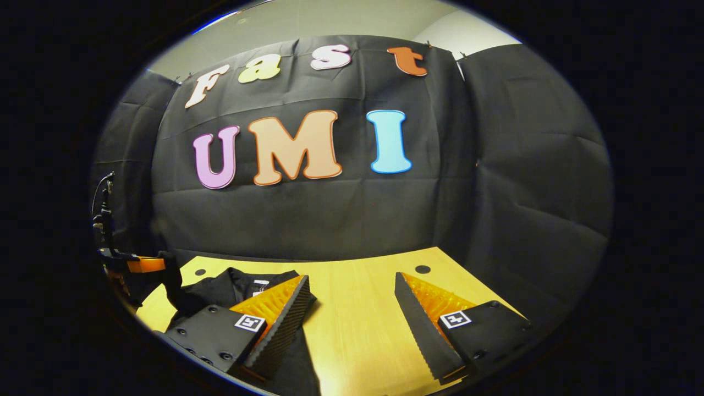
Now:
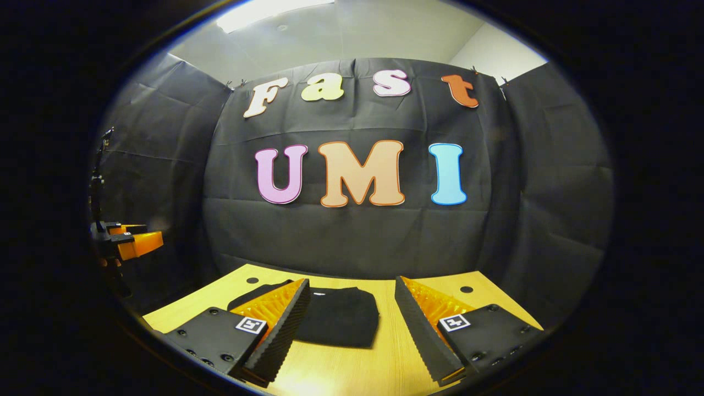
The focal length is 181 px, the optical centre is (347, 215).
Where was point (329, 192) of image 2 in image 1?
[261, 169]
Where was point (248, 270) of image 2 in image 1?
[198, 262]
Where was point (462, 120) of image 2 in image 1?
[407, 88]
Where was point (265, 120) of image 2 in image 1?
[203, 107]
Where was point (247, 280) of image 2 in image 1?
[196, 273]
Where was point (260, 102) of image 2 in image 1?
[201, 91]
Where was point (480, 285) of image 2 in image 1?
[438, 258]
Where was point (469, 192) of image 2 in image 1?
[414, 159]
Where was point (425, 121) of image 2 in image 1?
[364, 89]
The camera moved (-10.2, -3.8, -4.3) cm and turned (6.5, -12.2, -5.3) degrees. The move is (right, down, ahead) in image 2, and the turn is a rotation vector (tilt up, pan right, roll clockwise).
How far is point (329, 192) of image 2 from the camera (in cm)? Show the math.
Match in image 1: (261, 169)
Lens distortion: too large to triangulate
Depth by eye ≈ 76.4 cm
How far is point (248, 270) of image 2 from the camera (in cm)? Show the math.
Match in image 1: (198, 262)
Lens distortion: too large to triangulate
Depth by eye ≈ 76.4 cm
